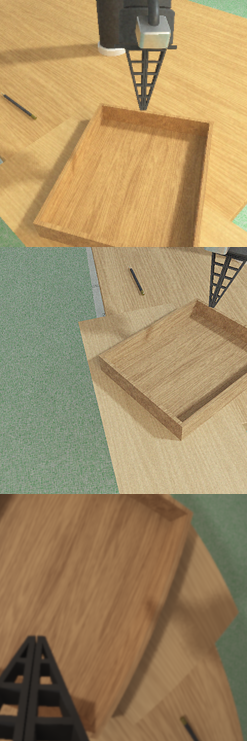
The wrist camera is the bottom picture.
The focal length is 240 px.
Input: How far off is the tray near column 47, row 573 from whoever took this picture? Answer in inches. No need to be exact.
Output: 10 inches
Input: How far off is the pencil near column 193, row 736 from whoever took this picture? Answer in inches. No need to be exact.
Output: 14 inches
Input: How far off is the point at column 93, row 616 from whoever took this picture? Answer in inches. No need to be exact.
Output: 11 inches
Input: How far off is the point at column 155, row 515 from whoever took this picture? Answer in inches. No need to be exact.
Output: 12 inches
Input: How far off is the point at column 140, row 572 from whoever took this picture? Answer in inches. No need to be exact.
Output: 11 inches
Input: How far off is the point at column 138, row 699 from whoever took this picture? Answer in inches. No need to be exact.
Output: 12 inches
